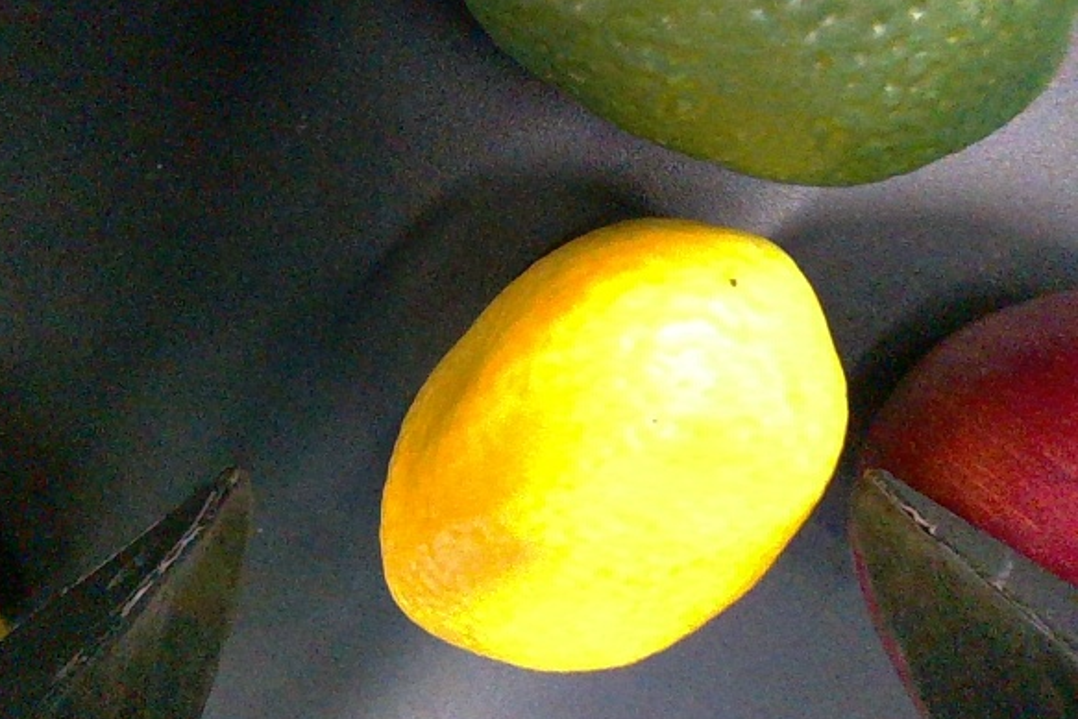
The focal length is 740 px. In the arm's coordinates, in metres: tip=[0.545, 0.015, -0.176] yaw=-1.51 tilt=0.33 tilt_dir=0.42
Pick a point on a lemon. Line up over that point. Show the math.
Lemon: pixel (616, 444)
Where the gripper would land: (544, 497)
Error right in the picture ≈ 0.010 m
Error up in the picture ≈ 0.009 m
Picture right, in the arm's axes = (cos(yaw), sin(yaw)) = (cos(-1.51), sin(-1.51)) = (0.061, -0.998)
Picture up, in the arm's axes = (-sin(yaw), cos(yaw)) = (0.998, 0.061)
Move = error right · picture right + error up · picture up = 0.010 · (0.061, -0.998) + 0.009 · (0.998, 0.061) = (0.010, -0.009) m
Target = tip + move = (0.545, 0.015) + (0.010, -0.009) = (0.555, 0.006) m
Length of the move = √(0.010² + (-0.009)²) = 0.013 m
Already lined up (within 0.02 m)? 0.013 < 0.02, so yes
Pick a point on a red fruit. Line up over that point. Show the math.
Red fruit: pixel (986, 435)
Where the gripper would land: (544, 497)
Error right in the picture ≈ 0.058 m
Error up in the picture ≈ 0.011 m
Picture right, in the arm's axes = (cos(yaw), sin(yaw)) = (cos(-1.51), sin(-1.51)) = (0.061, -0.998)
Picture up, in the arm's axes = (-sin(yaw), cos(yaw)) = (0.998, 0.061)
Move = error right · picture right + error up · picture up = 0.058 · (0.061, -0.998) + 0.011 · (0.998, 0.061) = (0.015, -0.057) m
Target = tip + move = (0.545, 0.015) + (0.015, -0.057) = (0.560, -0.042) m
Length of the move = √(0.015² + (-0.057)²) = 0.059 m
Already lined up (within 0.02 m)? 0.059 ≥ 0.02, so no
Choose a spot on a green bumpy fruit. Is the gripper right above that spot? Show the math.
Green bumpy fruit: pixel (764, 10)
Where the gripper would land: (544, 497)
Error right in the picture ≈ 0.021 m
Error up in the picture ≈ 0.060 m
Picture right, in the arm's axes = (cos(yaw), sin(yaw)) = (cos(-1.51), sin(-1.51)) = (0.061, -0.998)
Picture up, in the arm's axes = (-sin(yaw), cos(yaw)) = (0.998, 0.061)
Move = error right · picture right + error up · picture up = 0.021 · (0.061, -0.998) + 0.060 · (0.998, 0.061) = (0.061, -0.017) m
Target = tip + move = (0.545, 0.015) + (0.061, -0.017) = (0.606, -0.002) m
Length of the move = √(0.061² + (-0.017)²) = 0.063 m
Lined up (within 0.02 m)? 0.063 ≥ 0.02, so no
